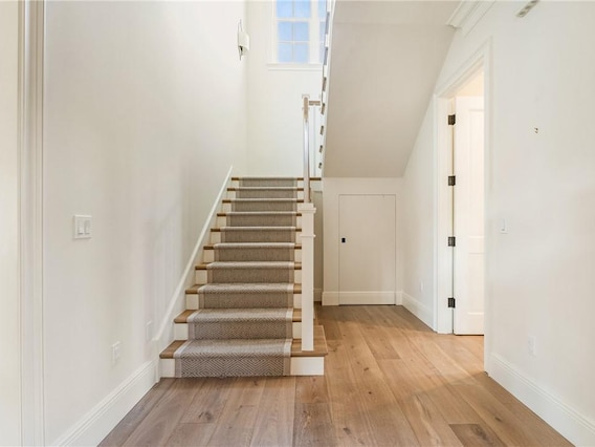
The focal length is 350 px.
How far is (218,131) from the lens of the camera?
4092 millimetres

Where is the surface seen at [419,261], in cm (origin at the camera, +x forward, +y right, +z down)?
(370, 132, 41)

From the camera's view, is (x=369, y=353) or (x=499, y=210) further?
(x=369, y=353)

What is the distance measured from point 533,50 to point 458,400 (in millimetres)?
2025

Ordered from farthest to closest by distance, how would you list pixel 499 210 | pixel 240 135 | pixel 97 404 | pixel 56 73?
1. pixel 240 135
2. pixel 499 210
3. pixel 97 404
4. pixel 56 73

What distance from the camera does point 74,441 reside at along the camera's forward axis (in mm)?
1543

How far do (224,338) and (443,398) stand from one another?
1566 millimetres

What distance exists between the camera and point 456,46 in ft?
9.28

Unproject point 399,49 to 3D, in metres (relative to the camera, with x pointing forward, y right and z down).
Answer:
(2.96, 0.88, -1.49)

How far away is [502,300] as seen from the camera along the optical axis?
2.19 m

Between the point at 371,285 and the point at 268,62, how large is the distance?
12.6ft

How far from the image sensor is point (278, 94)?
5.58 metres

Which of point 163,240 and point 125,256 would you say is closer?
point 125,256

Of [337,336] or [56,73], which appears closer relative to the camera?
[56,73]

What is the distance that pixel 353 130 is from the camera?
12.2ft

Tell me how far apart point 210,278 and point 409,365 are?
1.84 meters

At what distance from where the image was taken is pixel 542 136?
182cm

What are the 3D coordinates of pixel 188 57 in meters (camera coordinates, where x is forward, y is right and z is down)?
(3.09, -0.96, -1.46)

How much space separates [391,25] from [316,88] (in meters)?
2.92

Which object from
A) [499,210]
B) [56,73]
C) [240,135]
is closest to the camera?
[56,73]

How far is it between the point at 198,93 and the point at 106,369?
2550mm

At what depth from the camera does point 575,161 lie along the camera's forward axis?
158 cm

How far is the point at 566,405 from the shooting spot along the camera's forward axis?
1634 mm
